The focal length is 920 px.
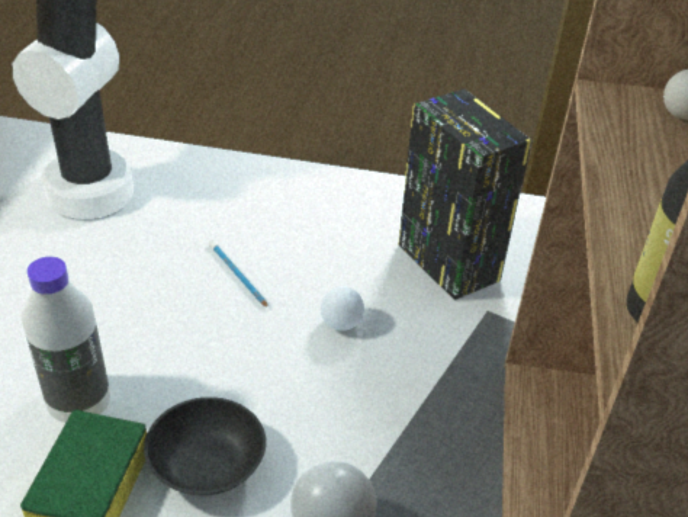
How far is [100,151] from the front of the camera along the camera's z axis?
0.980 metres

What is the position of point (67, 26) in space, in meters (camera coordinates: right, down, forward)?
(-0.257, -0.215, 0.870)

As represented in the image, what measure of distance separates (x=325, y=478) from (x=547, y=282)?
0.260 m

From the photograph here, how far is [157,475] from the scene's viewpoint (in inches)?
28.27

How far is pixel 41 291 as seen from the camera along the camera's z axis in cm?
70.5

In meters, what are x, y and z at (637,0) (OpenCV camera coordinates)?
(0.193, -0.169, 0.621)

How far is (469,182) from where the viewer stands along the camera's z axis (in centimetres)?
84.2

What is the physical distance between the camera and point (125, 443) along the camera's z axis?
0.731 m

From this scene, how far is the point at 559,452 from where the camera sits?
0.778 meters

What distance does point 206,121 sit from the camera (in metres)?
2.834

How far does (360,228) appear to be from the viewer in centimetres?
101.1

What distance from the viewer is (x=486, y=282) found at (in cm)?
94.2

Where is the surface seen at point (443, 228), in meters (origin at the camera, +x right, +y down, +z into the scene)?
(0.097, -0.029, 0.904)
